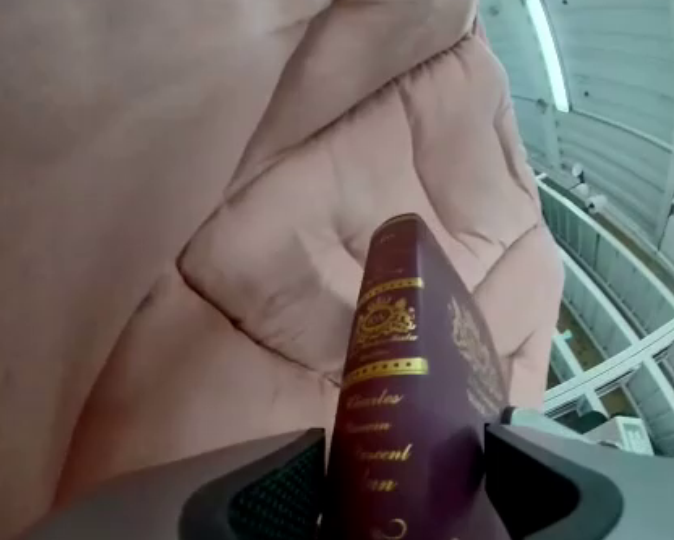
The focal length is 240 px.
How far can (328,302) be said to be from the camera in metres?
0.271

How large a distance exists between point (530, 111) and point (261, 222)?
449.9 cm

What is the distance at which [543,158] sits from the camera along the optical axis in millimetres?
2853

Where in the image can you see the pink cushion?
[135,221]

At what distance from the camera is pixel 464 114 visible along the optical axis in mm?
272

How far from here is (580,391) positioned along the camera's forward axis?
805 mm

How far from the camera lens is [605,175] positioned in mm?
1815

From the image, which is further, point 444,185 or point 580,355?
point 580,355

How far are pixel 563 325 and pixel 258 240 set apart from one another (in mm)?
2469

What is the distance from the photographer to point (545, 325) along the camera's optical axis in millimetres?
321

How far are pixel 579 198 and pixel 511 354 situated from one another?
8.706 feet

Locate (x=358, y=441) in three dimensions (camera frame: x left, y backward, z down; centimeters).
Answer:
(-0.4, -6.2, 5.0)

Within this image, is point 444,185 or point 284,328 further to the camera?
point 444,185

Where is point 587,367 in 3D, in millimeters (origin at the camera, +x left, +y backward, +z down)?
(-1953, -1192, 725)

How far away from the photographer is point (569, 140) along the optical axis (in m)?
2.214

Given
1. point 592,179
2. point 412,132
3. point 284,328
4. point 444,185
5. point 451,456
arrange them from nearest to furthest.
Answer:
point 451,456, point 284,328, point 412,132, point 444,185, point 592,179

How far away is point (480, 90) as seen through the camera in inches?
10.35

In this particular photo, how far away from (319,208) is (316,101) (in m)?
0.096
